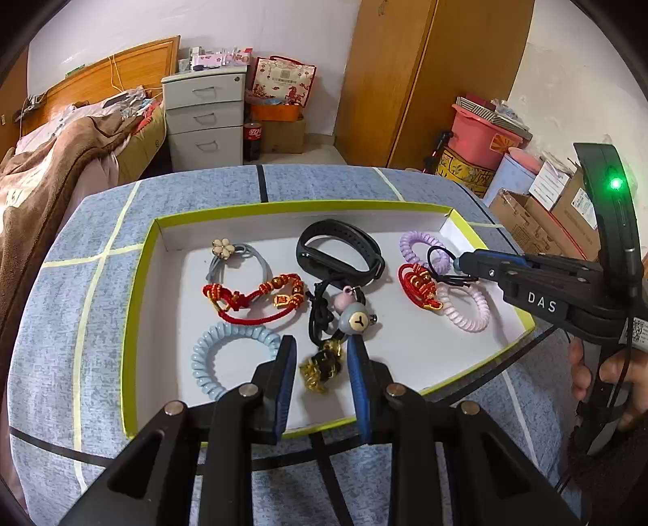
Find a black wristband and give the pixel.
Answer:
(337, 252)

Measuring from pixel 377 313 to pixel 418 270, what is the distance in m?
0.048

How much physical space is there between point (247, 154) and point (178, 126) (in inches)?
18.19

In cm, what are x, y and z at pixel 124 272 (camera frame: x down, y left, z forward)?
(-0.5, 15.6, 15.3)

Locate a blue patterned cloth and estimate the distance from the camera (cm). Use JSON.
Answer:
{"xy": [324, 182], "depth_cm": 26.5}

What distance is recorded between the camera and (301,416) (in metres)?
0.119

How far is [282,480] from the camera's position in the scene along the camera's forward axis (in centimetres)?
9.5

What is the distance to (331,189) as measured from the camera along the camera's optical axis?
0.258m

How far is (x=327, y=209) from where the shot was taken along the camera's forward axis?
0.640 ft

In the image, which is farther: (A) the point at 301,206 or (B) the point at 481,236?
(B) the point at 481,236

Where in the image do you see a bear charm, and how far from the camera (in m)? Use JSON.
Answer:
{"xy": [357, 321], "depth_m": 0.141}

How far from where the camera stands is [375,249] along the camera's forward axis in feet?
0.604

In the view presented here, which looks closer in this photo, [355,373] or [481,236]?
[355,373]

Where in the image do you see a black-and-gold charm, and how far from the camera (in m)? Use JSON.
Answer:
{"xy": [322, 370], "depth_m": 0.129}

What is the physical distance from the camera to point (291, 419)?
117mm

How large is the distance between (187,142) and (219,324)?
1.225 meters

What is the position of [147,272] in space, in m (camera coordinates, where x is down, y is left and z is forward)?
(-0.004, 0.113, 0.135)

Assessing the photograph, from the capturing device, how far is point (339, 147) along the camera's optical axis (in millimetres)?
1515

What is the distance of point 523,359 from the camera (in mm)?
160

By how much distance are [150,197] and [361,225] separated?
0.226 meters

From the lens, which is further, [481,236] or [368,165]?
[368,165]
